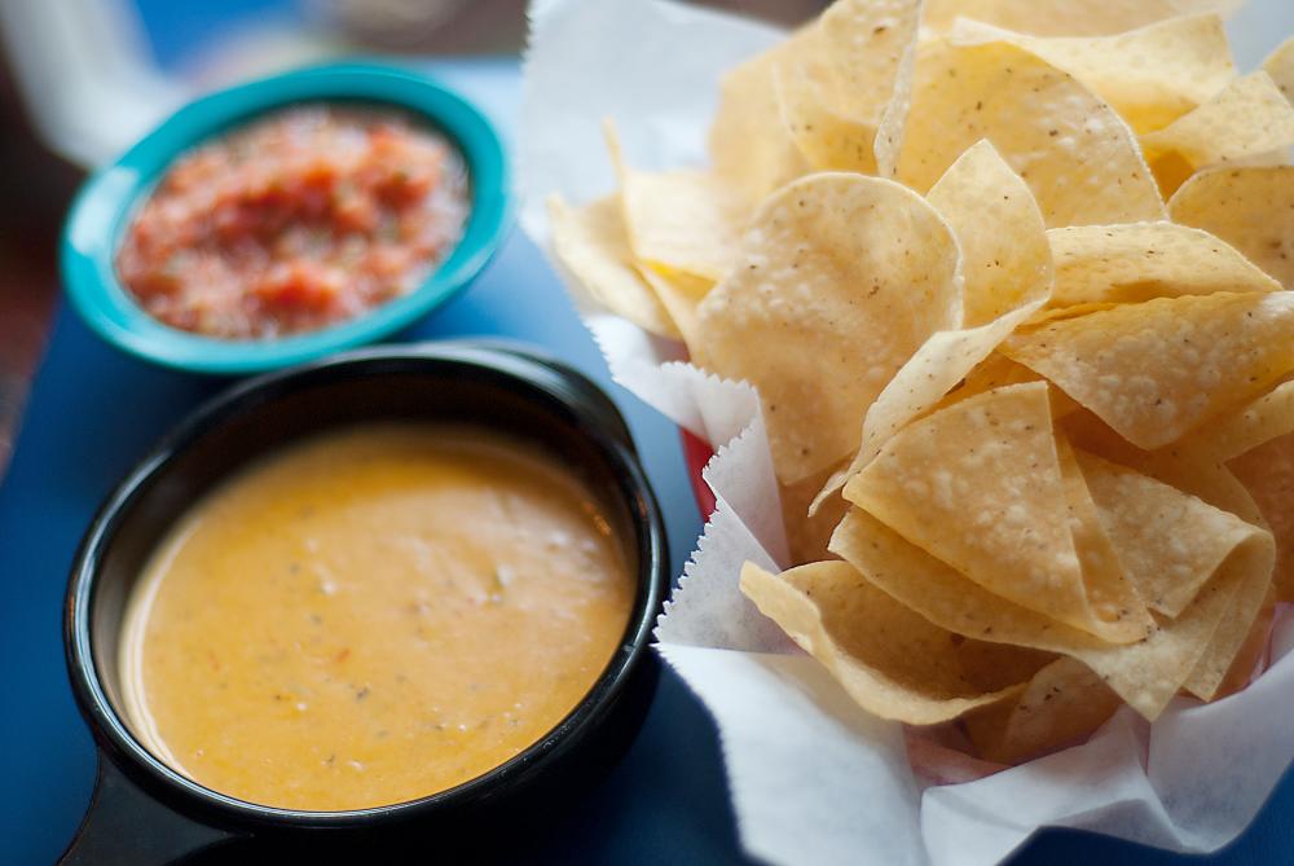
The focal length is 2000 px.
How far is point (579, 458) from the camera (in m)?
0.41
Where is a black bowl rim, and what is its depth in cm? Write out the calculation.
Position in the image: (431, 803)
Endpoints: (74, 694), (648, 487)
Apparent span = √((648 − 74)² + (694 − 487)²) = 610 px
Physical span ≈ 11.3 cm
Distance from the camera = focal length × physical span / apparent span = 2000 × 11.3 / 610 = 37.0 cm
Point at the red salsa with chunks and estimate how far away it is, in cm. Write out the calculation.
Position in the image: (295, 222)
Endpoints: (119, 276), (466, 172)
Apparent span = √((466 − 119)² + (276 − 172)²) = 362 px
Physical span ≈ 9.2 cm
Distance from the camera = focal length × physical span / apparent span = 2000 × 9.2 / 362 = 50.8 cm
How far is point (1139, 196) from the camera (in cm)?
37.2
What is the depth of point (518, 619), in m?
0.39
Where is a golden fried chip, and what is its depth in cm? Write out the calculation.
Position in the image: (1033, 628)
Endpoints: (831, 546), (1200, 655)
Apparent span = √((1200 − 831)² + (655 − 546)²) = 385 px
Physical span ≈ 6.6 cm
Distance from the camera = focal length × physical span / apparent span = 2000 × 6.6 / 385 = 34.3 cm
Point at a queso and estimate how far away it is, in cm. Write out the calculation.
Position in the image: (372, 616)
Endpoints: (127, 690), (620, 546)
Apparent span = √((620 − 127)² + (690 − 546)²) = 514 px
Physical span ≈ 10.0 cm
Distance from the camera = focal length × physical span / apparent span = 2000 × 10.0 / 514 = 38.9 cm
